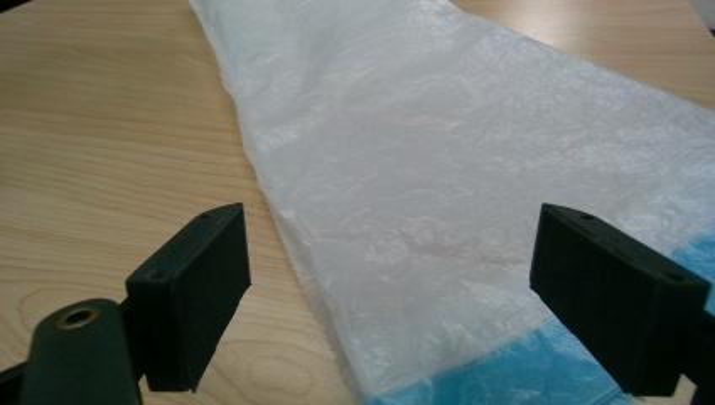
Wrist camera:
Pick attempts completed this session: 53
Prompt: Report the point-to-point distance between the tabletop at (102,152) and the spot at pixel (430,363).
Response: 24.0 centimeters.

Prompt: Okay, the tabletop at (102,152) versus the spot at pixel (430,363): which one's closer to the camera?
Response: The spot at pixel (430,363).

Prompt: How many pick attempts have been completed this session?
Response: 53 pick attempts have been completed this session.

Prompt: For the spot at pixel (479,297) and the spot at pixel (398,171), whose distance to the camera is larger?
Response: The spot at pixel (398,171).

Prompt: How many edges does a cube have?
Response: A cube has 12 edges.

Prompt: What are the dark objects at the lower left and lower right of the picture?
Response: The gripper's fingers

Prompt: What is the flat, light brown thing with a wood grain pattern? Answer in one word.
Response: Table

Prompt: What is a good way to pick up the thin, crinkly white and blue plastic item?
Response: Pinch an edge gently

